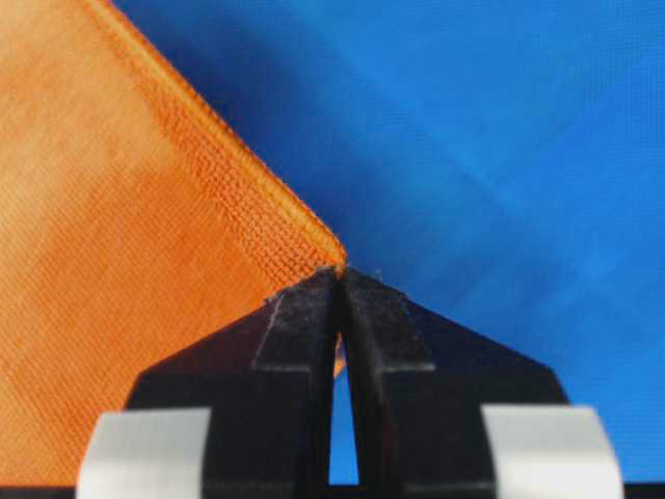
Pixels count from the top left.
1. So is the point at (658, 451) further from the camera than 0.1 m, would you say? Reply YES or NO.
YES
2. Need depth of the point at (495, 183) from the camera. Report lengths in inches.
8.0
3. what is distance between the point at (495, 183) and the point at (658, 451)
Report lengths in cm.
8.8
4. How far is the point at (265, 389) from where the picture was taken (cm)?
9.2
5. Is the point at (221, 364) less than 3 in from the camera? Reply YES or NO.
NO
